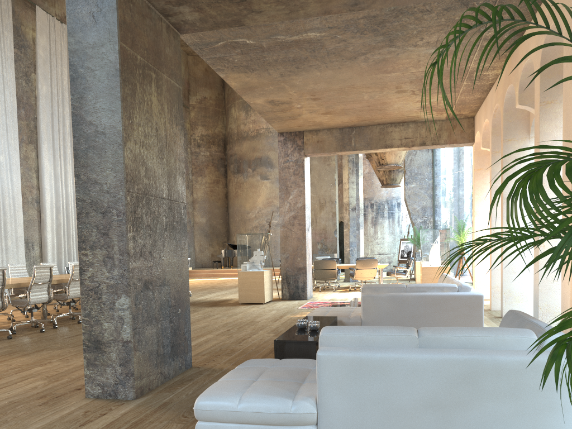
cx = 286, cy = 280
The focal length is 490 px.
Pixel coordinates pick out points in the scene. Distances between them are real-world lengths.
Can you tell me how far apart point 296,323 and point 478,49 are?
15.8ft

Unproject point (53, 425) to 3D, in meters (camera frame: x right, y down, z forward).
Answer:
(-1.57, 0.98, 3.32)

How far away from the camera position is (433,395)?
7.96 feet

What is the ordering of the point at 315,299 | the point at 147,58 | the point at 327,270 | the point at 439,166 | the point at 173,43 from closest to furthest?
the point at 147,58
the point at 173,43
the point at 315,299
the point at 327,270
the point at 439,166

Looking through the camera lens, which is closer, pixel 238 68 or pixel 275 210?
pixel 238 68

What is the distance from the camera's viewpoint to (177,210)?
4665 mm

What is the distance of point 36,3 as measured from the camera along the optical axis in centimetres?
1494

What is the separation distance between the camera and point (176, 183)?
4637mm

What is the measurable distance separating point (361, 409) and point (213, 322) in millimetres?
5782

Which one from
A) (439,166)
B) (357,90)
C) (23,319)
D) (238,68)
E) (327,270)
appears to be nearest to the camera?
(238,68)

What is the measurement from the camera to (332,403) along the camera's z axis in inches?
100

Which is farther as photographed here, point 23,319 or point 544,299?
point 23,319

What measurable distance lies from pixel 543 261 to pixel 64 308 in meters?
9.42

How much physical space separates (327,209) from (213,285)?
16.4 feet

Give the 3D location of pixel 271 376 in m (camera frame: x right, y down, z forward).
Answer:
(-0.09, 0.59, 3.04)

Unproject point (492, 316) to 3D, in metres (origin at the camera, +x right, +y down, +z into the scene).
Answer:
(3.36, 0.58, 7.97)

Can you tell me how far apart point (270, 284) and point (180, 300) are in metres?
6.42

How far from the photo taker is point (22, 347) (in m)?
6.24

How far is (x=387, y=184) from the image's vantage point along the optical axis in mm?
19682

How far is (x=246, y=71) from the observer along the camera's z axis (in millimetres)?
7383

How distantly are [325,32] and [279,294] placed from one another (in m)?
7.86

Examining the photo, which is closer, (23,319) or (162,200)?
(162,200)

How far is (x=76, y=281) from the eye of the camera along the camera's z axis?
8459 mm
